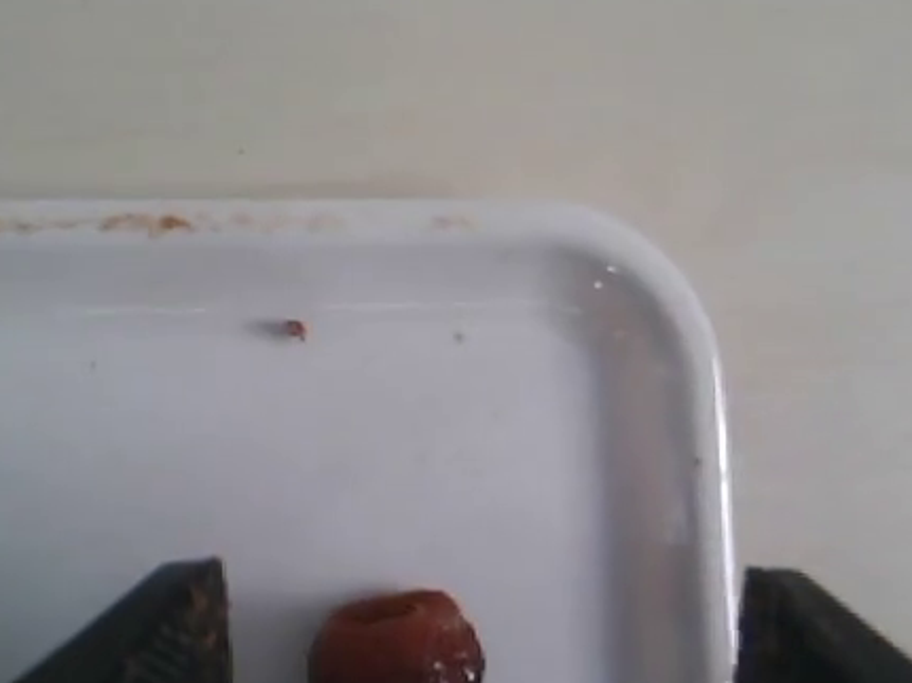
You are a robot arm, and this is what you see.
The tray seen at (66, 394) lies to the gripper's left.
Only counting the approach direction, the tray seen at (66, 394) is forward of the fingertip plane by 4.7 centimetres.
